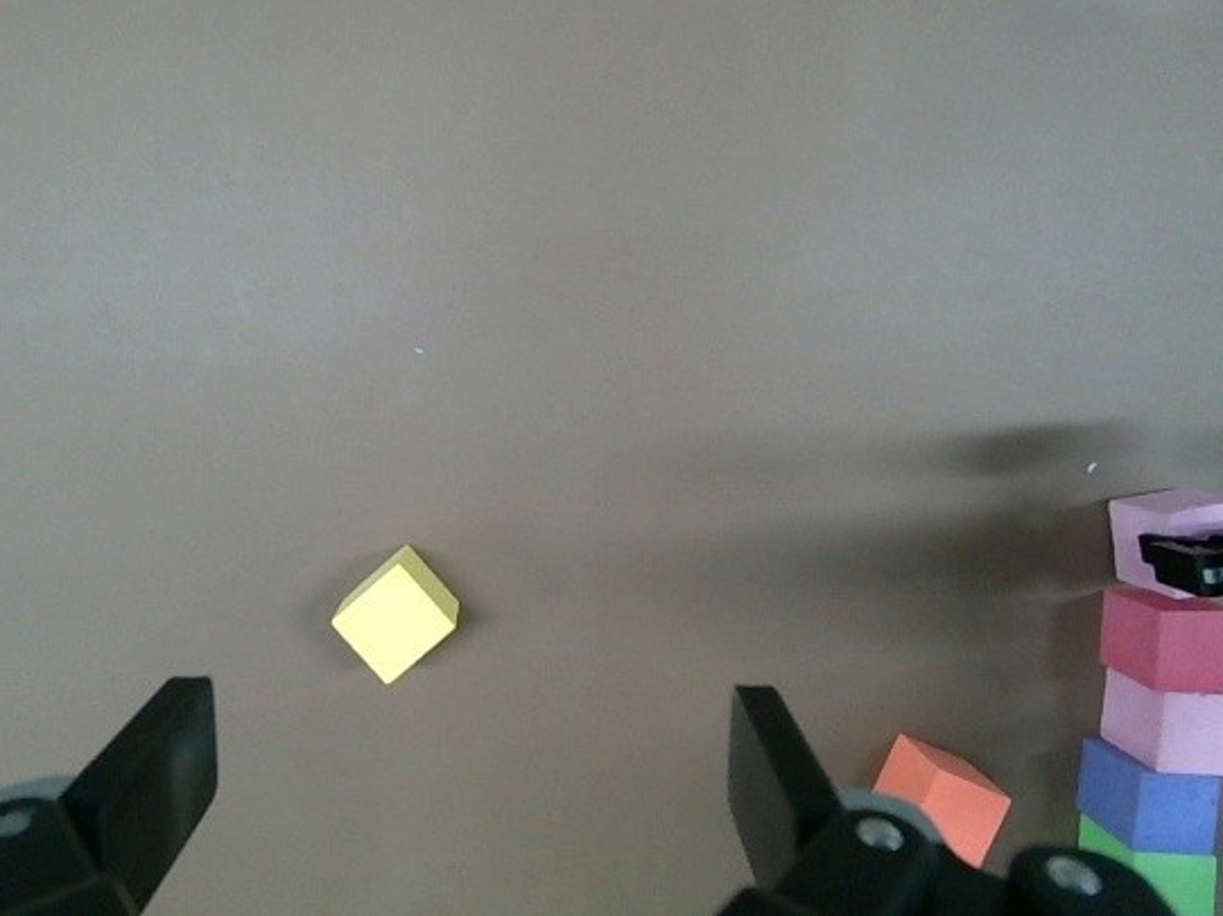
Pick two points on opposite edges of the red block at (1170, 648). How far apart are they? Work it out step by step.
Real size ≈ 6.5 cm
Opposite edges: (1167, 691), (1174, 601)
Size in the image = sqrt((1174 - 1167)^2 + (691 - 601)^2) = 90 px
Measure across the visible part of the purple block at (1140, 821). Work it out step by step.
Real size ≈ 5.9 cm
Opposite edges: (1132, 848), (1157, 773)
Size in the image = sqrt((1157 - 1132)^2 + (848 - 773)^2) = 79 px
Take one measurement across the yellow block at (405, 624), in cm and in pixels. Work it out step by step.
Real size ≈ 6.6 cm
Opposite edges: (366, 579), (428, 651)
Size in the image = sqrt((428 - 366)^2 + (651 - 579)^2) = 95 px
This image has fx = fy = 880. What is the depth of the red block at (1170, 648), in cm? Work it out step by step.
Depth = focal length * real size / size in the image = 880 * 6.5 / 90 = 63.6 cm
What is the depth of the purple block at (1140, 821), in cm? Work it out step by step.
Depth = focal length * real size / size in the image = 880 * 5.9 / 79 = 65.7 cm
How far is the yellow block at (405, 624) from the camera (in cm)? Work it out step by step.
Depth = focal length * real size / size in the image = 880 * 6.6 / 95 = 61.1 cm
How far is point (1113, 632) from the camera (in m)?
0.672
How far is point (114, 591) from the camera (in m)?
0.655
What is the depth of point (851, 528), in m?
0.671
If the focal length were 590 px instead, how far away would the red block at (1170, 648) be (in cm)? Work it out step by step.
Depth = focal length * real size / size in the image = 590 * 6.5 / 90 = 42.6 cm
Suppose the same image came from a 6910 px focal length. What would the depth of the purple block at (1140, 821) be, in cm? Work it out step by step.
Depth = focal length * real size / size in the image = 6910 * 5.9 / 79 = 516.1 cm
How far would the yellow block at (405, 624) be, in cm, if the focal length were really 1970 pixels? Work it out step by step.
Depth = focal length * real size / size in the image = 1970 * 6.6 / 95 = 136.9 cm
